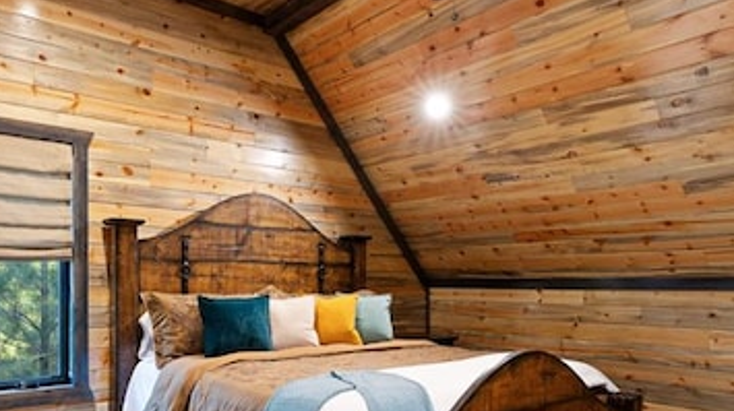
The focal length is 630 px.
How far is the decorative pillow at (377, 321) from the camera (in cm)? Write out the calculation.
Endpoints: (375, 293), (375, 343)
Physical span ≈ 33.3 cm
Span in pixels = 343 − 293 = 50 px
Depth = focal length × physical span / span in pixels = 630 × 33.3 / 50 = 419.6 cm
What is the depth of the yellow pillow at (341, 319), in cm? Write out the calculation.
Endpoints: (338, 294), (338, 344)
Physical span ≈ 33.0 cm
Span in pixels = 344 − 294 = 50 px
Depth = focal length × physical span / span in pixels = 630 × 33.0 / 50 = 415.8 cm
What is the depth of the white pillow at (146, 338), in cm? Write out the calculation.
Endpoints: (145, 311), (145, 358)
Physical span ≈ 28.6 cm
Span in pixels = 358 − 311 = 47 px
Depth = focal length × physical span / span in pixels = 630 × 28.6 / 47 = 383.4 cm
